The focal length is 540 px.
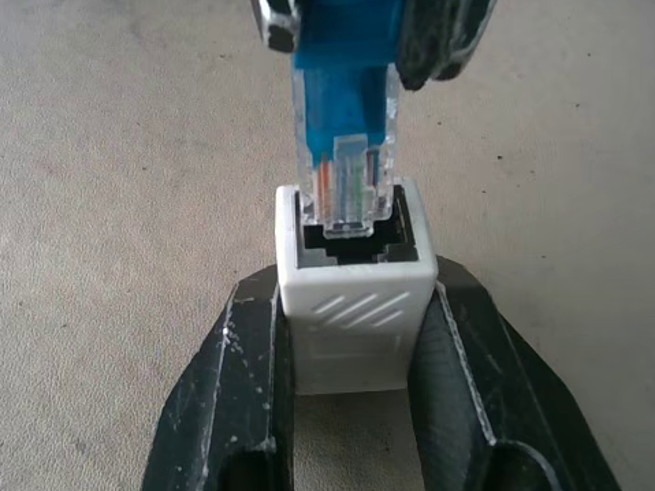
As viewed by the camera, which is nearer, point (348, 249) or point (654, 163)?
point (348, 249)

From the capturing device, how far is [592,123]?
0.133 m

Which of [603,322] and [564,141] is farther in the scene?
[564,141]

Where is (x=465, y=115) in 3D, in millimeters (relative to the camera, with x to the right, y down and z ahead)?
(33, -31, 131)

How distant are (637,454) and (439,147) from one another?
72 millimetres

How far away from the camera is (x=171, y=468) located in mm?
61

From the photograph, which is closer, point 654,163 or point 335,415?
point 335,415

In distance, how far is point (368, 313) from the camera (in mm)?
78

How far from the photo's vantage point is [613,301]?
108mm

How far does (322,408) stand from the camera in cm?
8.6

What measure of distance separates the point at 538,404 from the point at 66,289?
81 mm

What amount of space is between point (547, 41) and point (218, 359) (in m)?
0.127

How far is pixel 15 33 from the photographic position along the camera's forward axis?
130 mm

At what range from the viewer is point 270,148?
0.120m

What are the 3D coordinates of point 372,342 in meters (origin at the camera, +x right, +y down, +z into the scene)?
(0.007, 0.015, 0.085)

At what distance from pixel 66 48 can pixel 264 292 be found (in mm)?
89

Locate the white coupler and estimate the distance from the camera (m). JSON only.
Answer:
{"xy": [353, 319], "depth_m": 0.079}

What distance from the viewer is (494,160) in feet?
0.409
